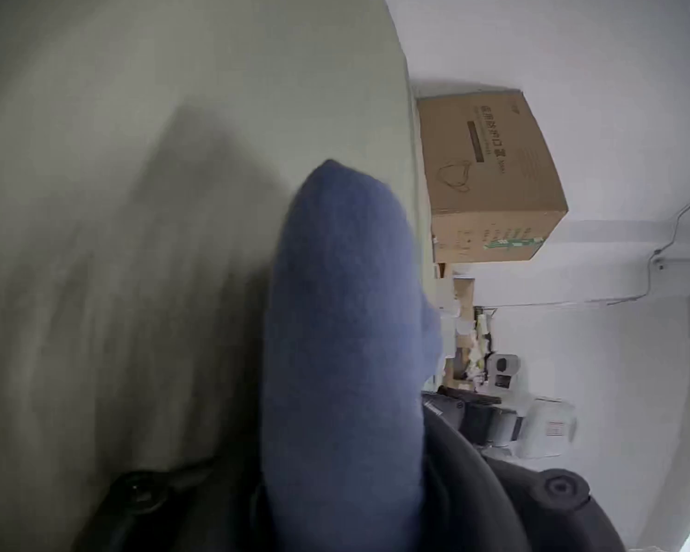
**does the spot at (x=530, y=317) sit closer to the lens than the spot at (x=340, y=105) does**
No.

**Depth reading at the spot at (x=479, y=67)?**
The photo places the spot at (x=479, y=67) at a depth of 74.3 centimetres.

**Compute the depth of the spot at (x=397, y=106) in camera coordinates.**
Measured from the camera, the spot at (x=397, y=106) is 35.3 centimetres away.

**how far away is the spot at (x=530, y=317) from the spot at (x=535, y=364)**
The spot at (x=530, y=317) lies at a distance from the spot at (x=535, y=364) of about 62.5 centimetres.

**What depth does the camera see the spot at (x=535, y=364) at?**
The range from the camera to the spot at (x=535, y=364) is 270.9 centimetres.

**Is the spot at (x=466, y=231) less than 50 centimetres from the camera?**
No.

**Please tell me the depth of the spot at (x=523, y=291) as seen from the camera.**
Measured from the camera, the spot at (x=523, y=291) is 286.1 centimetres away.

